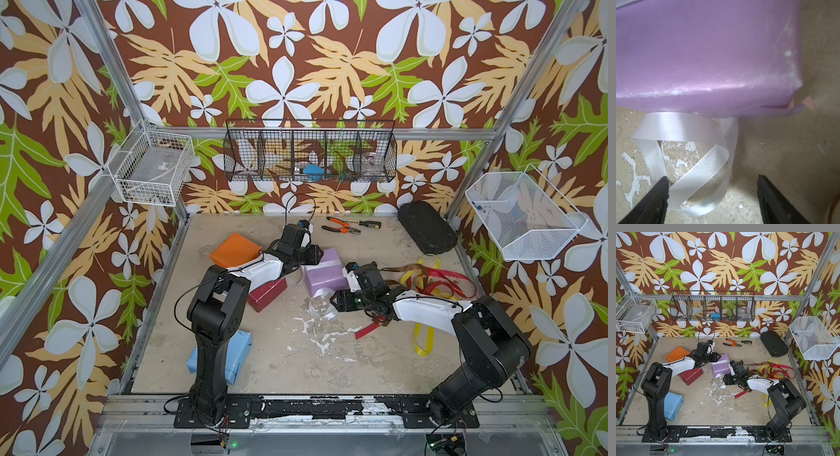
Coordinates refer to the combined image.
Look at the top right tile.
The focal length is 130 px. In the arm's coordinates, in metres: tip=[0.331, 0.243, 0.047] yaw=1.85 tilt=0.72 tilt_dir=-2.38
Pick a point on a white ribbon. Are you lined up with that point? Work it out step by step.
White ribbon: at (698, 168)
Where the gripper would land, going straight down: (726, 170)
Gap right in the picture ~ -0.029 m
Gap up in the picture ~ 0.000 m
Picture right, in the arm's axes = (cos(yaw), sin(yaw)) = (cos(1.85), sin(1.85)) = (-0.276, 0.961)
Picture up, in the arm's axes = (-sin(yaw), cos(yaw)) = (-0.961, -0.276)
Move = gap right * picture right + gap up * picture up = -0.029 * (-0.276, 0.961) + 0.000 * (-0.961, -0.276) = (0.008, -0.028) m
New position = tip + move = (0.331, 0.243) + (0.008, -0.028) = (0.339, 0.215) m
Distance to move = sqrt(0.008**2 + (-0.028)**2) = 0.029 m
Lined up (within 0.02 m)? 0.029 >= 0.02, so no
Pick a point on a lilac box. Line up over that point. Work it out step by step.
Lilac box: at (698, 54)
Where the gripper would land, going straight down: (726, 170)
Gap right in the picture ~ 0.008 m (as if seen from straight overhead; perspective puts the point's pixel left of the landing spot)
Gap up in the picture ~ 0.074 m
Picture right, in the arm's axes = (cos(yaw), sin(yaw)) = (cos(1.85), sin(1.85)) = (-0.276, 0.961)
Picture up, in the arm's axes = (-sin(yaw), cos(yaw)) = (-0.961, -0.276)
Move = gap right * picture right + gap up * picture up = 0.008 * (-0.276, 0.961) + 0.074 * (-0.961, -0.276) = (-0.073, -0.013) m
New position = tip + move = (0.331, 0.243) + (-0.073, -0.013) = (0.258, 0.230) m
Distance to move = sqrt((-0.073)**2 + (-0.013)**2) = 0.074 m
Lined up to begin with (within 0.02 m)? 0.074 >= 0.02, so no
